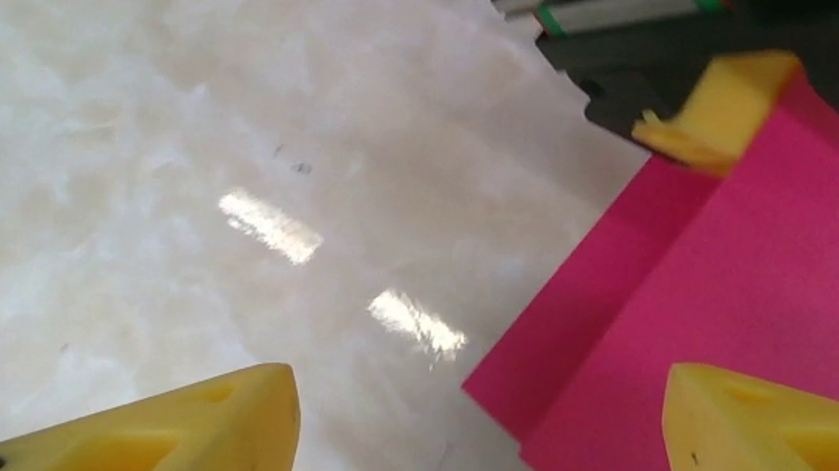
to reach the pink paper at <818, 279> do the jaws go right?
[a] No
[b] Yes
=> [b] Yes
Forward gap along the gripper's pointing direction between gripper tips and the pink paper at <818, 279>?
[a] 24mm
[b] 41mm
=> [b] 41mm
